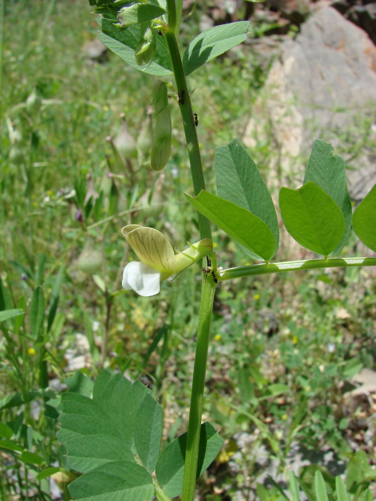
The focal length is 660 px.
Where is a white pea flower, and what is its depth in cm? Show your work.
Position in the image: (156, 258)
Endpoints: (124, 268), (211, 243)
Apparent size = √((211 - 124)² + (268 - 243)²) = 91 px
Actual size ≈ 2.2 cm
Distance = focal length × actual size / apparent size = 660 × 2.2 / 91 = 16.0 cm
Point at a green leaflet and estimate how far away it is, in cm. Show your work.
Position in the image: (245, 186)
Endpoints: (223, 146), (277, 248)
Apparent size = √((277 - 223)² + (248 - 146)²) = 115 px
Actual size ≈ 3.1 cm
Distance = focal length × actual size / apparent size = 660 × 3.1 / 115 = 17.8 cm
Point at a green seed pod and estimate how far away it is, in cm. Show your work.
Position in the image: (161, 127)
Endpoints: (160, 169), (161, 81)
Apparent size = √((161 - 160)² + (169 - 81)²) = 88 px
Actual size ≈ 2.3 cm
Distance = focal length × actual size / apparent size = 660 × 2.3 / 88 = 17.2 cm
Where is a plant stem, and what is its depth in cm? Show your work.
Position in the image: (206, 280)
Endpoints: (182, 3), (192, 498)
Apparent size = √((192 - 182)² + (498 - 3)²) = 495 px
Actual size ≈ 12.3 cm
Distance = focal length × actual size / apparent size = 660 × 12.3 / 495 = 16.4 cm
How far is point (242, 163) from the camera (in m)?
0.174
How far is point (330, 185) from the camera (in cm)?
17.6
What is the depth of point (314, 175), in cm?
17.5
